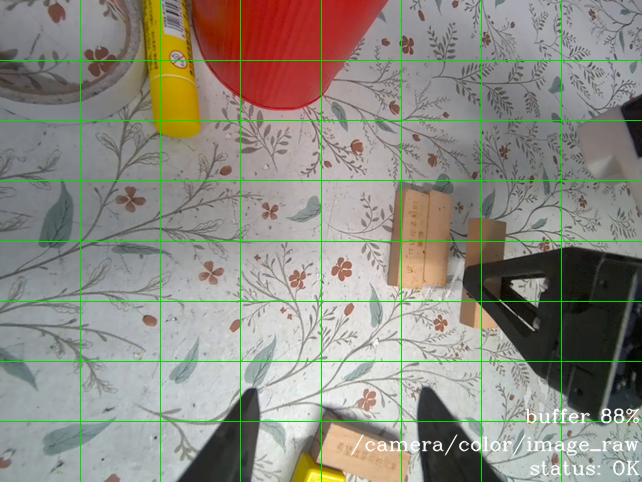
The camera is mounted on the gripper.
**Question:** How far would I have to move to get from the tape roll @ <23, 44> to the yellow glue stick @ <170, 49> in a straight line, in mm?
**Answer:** 79

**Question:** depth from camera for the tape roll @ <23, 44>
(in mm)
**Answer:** 176

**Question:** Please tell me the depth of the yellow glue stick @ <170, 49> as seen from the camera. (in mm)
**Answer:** 178

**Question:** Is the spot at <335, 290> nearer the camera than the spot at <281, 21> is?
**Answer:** no

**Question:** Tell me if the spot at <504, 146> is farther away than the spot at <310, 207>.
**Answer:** yes

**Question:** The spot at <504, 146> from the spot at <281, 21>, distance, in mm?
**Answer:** 264

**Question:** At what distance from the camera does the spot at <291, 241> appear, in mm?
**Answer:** 222

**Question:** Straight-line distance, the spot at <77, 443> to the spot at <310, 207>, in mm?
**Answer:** 186

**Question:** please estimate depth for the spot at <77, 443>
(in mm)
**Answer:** 175

